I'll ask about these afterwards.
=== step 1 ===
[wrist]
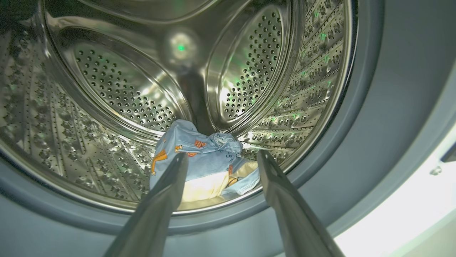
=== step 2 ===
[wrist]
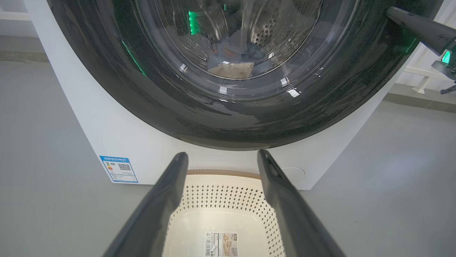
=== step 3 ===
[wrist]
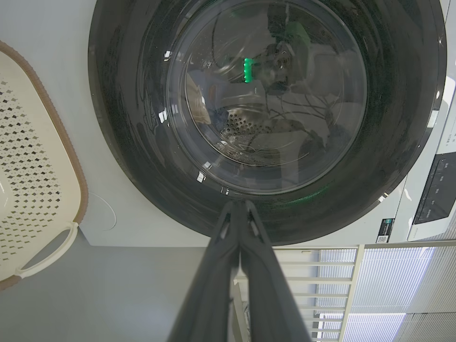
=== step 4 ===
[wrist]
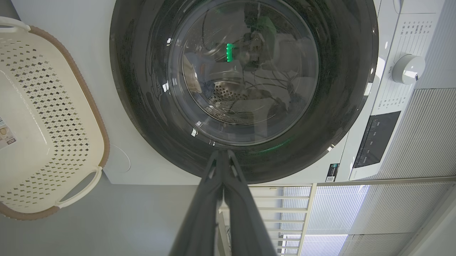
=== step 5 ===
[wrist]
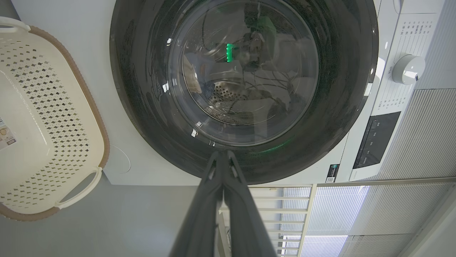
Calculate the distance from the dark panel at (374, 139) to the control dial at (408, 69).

15.8 cm

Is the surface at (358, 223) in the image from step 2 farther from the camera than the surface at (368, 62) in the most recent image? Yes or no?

yes

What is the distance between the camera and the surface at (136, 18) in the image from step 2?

22.9 cm

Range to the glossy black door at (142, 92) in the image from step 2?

26.4 cm

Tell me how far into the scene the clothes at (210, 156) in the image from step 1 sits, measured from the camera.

25.8 cm

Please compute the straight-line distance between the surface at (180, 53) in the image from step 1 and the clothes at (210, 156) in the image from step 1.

22.4 cm

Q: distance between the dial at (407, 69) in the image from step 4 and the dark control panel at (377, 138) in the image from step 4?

15.9 cm

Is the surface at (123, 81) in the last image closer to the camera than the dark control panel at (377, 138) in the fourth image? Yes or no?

yes

